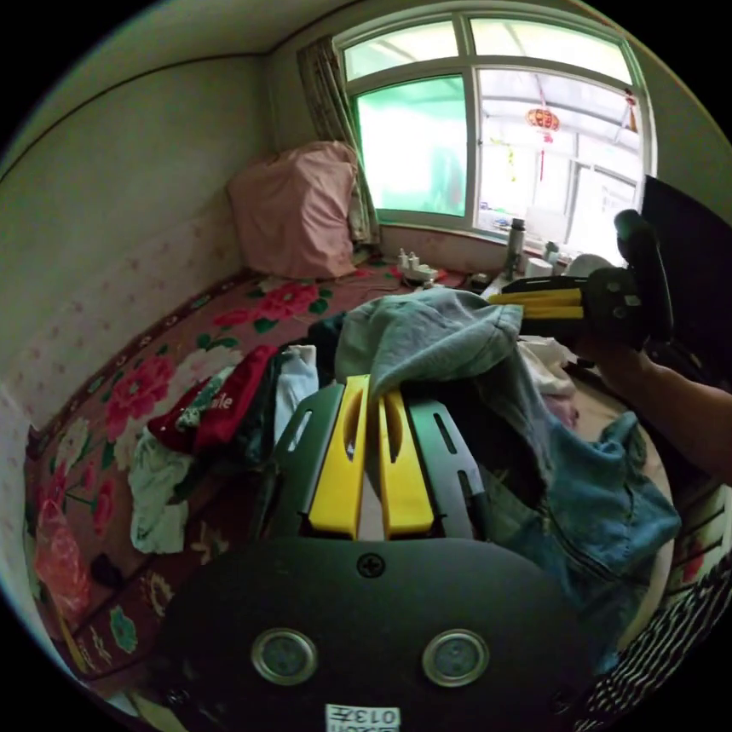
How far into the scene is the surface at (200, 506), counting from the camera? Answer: 0.486 m.
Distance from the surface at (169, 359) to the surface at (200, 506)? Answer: 0.973 m.
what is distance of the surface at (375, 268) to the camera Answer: 1.477 m.
